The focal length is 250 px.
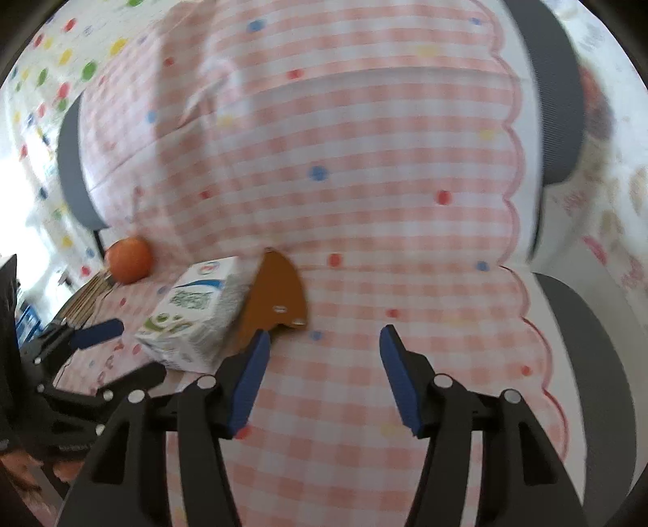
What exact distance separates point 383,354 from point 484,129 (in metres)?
0.20

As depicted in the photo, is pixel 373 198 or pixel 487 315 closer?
pixel 487 315

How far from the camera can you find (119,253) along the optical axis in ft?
0.92

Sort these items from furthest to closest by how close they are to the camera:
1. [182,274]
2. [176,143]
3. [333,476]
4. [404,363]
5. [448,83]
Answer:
[182,274], [176,143], [448,83], [333,476], [404,363]

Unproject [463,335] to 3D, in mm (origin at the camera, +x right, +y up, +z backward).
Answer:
(112, -49, -172)

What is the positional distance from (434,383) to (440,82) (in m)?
0.21

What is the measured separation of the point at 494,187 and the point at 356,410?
0.726ft

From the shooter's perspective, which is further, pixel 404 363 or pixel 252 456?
pixel 252 456

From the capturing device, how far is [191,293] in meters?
0.20

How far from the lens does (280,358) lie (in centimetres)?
17.9

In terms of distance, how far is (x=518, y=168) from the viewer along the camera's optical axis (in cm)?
16.2

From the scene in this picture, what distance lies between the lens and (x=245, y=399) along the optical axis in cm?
7.7

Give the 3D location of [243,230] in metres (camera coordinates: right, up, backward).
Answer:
(-0.090, 0.050, -0.271)

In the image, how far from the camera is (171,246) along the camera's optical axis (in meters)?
0.29

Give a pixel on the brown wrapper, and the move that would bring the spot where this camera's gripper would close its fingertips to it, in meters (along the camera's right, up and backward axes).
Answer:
(275, 302), offset (-0.041, 0.013, -0.075)

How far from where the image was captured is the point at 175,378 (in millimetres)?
172

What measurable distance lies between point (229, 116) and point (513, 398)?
26.4cm

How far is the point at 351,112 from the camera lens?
17.2 cm
